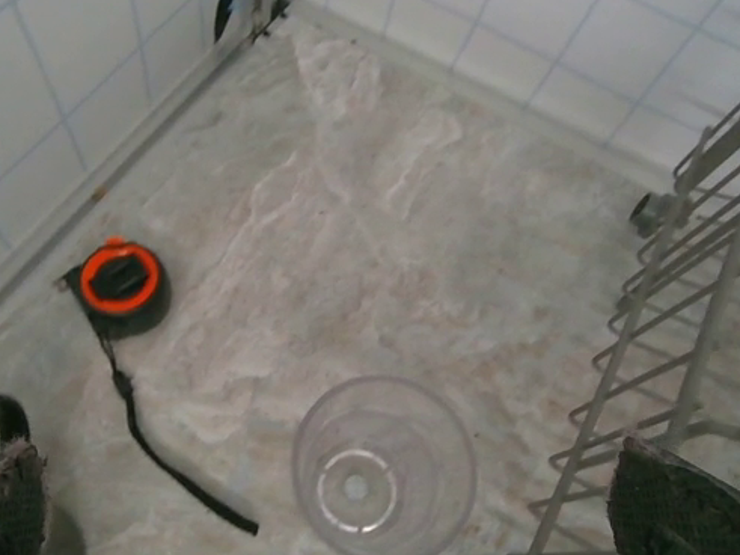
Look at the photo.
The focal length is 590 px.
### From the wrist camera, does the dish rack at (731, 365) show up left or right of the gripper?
right

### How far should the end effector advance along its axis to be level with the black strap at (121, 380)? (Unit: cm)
21.2 cm

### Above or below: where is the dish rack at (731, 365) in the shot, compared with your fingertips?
above

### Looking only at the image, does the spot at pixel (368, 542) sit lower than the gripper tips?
yes

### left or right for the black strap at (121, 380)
left

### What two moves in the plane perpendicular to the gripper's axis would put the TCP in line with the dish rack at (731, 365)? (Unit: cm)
right by 27.3 cm, down by 16.4 cm

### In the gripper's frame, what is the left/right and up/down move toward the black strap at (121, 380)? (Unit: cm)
left by 12.2 cm, down by 14.7 cm

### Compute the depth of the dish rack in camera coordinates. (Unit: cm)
39.3 cm

